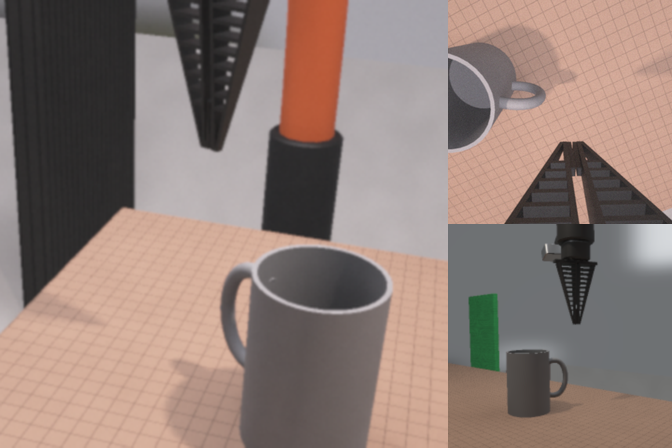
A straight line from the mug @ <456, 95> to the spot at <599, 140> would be 181 mm long.
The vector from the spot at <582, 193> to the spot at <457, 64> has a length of 230 mm.
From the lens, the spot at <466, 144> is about 203 mm away.
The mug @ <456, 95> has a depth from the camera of 294 mm.
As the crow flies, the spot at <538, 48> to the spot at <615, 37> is 86 mm.
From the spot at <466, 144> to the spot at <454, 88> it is 115 mm.
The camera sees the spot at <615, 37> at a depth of 282 mm.
